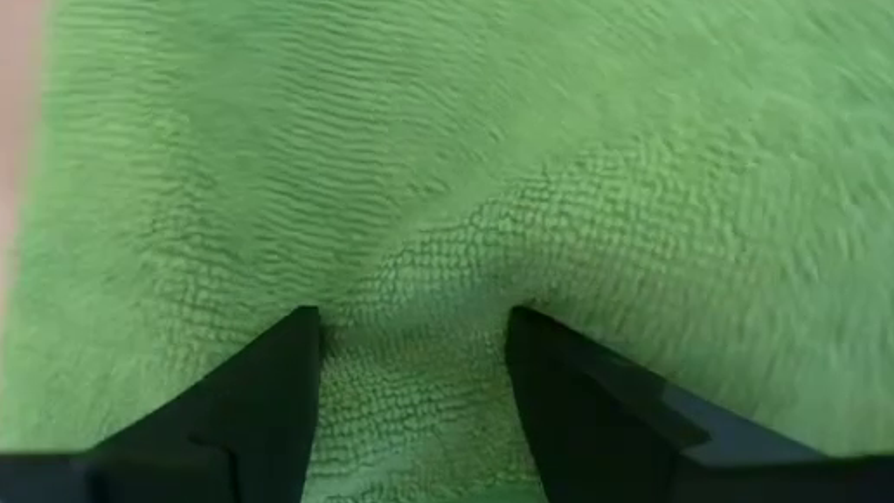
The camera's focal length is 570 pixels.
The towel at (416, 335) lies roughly 0.2 in from the fingertips.
